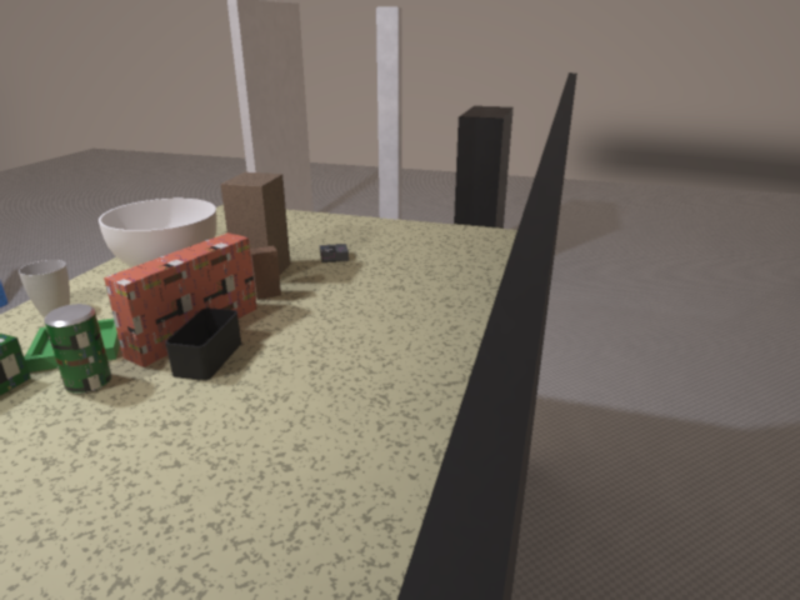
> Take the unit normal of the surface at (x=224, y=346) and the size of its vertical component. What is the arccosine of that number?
90 degrees
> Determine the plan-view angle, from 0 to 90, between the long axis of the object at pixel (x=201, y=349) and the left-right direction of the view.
79 degrees
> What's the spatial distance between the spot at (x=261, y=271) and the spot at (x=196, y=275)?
17.6 cm
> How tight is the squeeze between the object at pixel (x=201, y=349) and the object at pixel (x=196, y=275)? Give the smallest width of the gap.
1.3 cm
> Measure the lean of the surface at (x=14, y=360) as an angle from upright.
0 degrees
